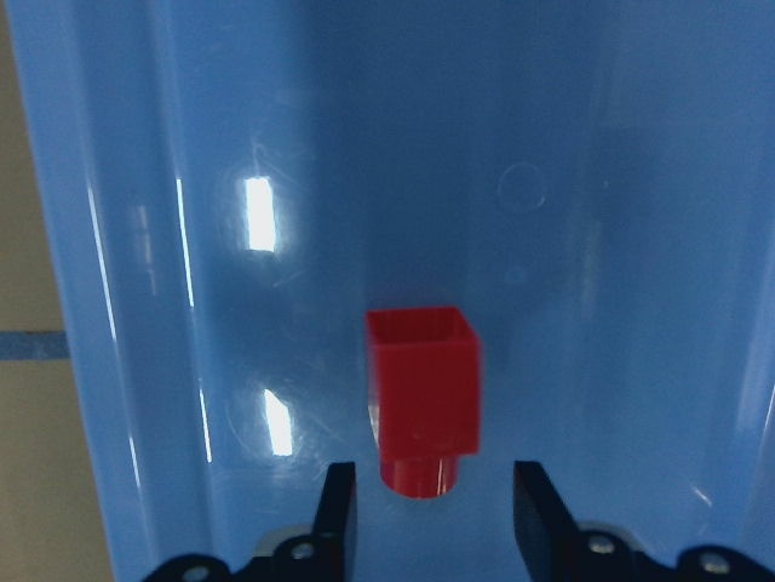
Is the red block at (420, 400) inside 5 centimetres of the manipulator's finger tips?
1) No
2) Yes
2) Yes

